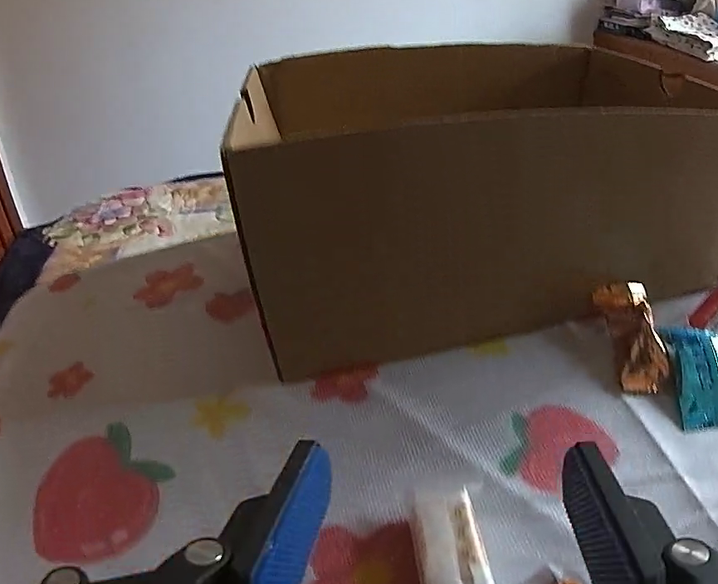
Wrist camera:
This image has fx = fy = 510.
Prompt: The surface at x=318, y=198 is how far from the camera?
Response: About 0.191 m.

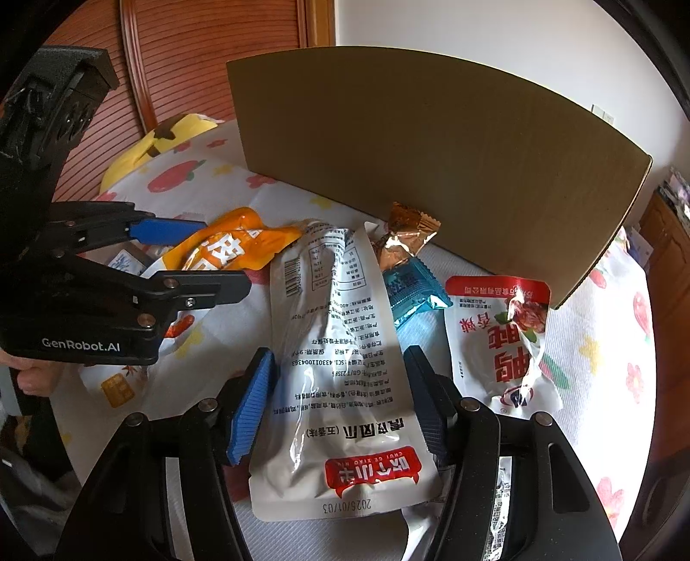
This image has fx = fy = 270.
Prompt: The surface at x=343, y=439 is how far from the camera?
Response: About 0.085 m.

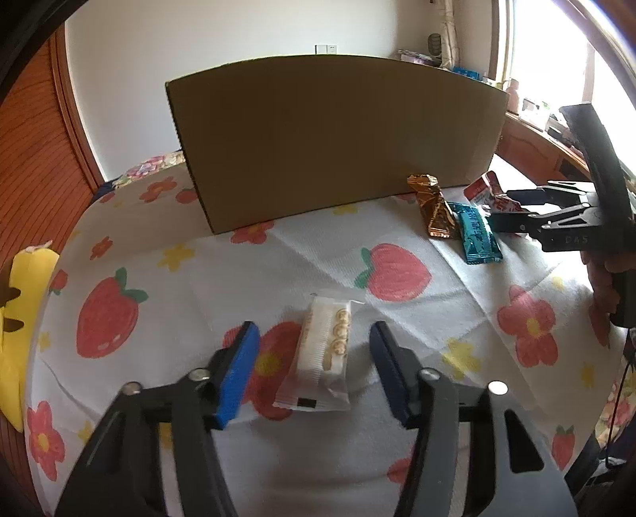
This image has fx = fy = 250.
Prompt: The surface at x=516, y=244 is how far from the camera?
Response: About 0.162 m.

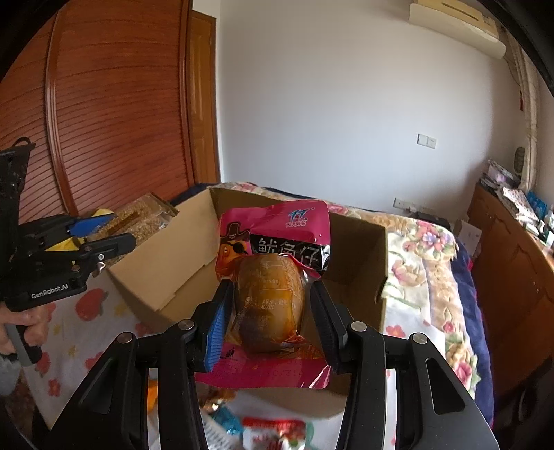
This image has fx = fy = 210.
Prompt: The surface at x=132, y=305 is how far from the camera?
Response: About 0.198 m.

